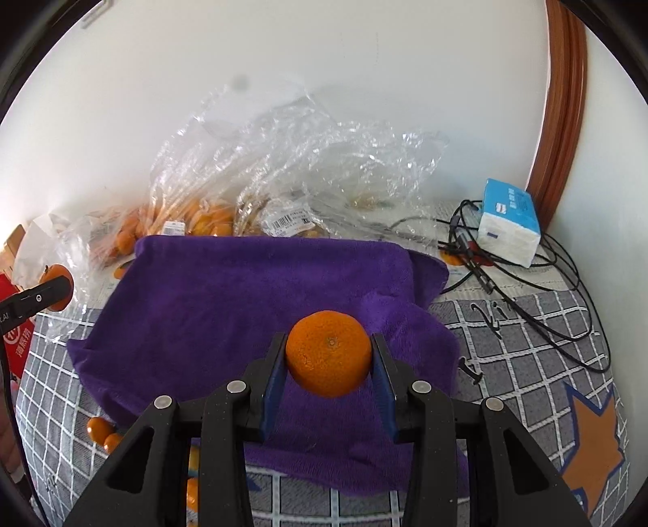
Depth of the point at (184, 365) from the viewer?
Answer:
Around 7.7 in.
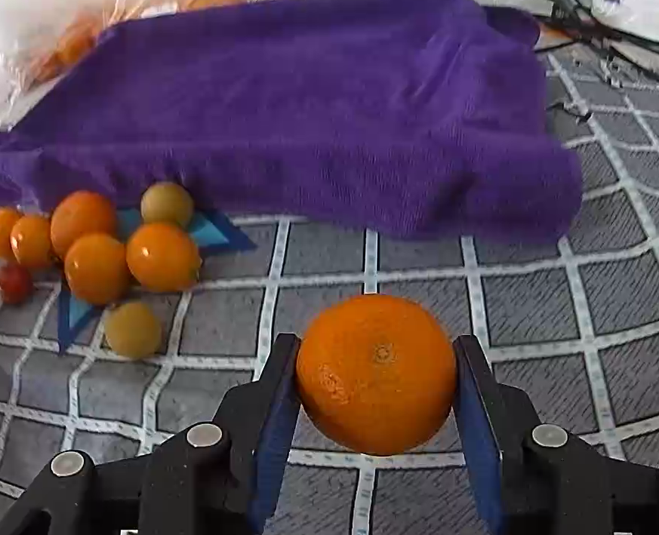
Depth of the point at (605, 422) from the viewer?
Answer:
Around 5.3 in.
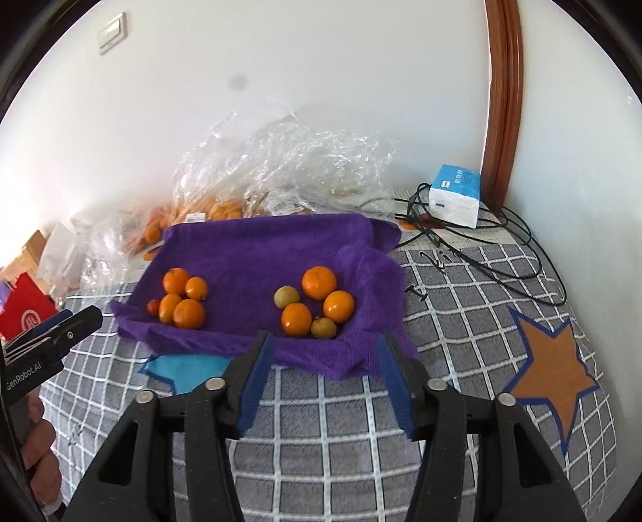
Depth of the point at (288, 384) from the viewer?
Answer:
Around 8.8 in.
